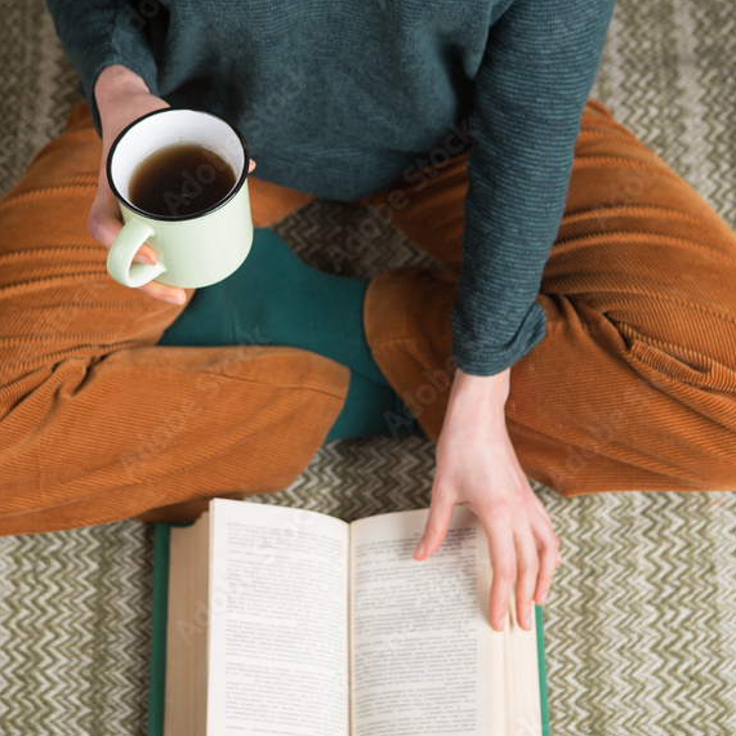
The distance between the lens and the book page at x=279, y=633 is 0.866 meters.
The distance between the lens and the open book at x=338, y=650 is 0.877 meters.
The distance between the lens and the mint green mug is 0.618 meters.
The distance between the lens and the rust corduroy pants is 0.877 meters.
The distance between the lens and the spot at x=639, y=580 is 0.942 meters.
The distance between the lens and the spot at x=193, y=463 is 0.878 meters.
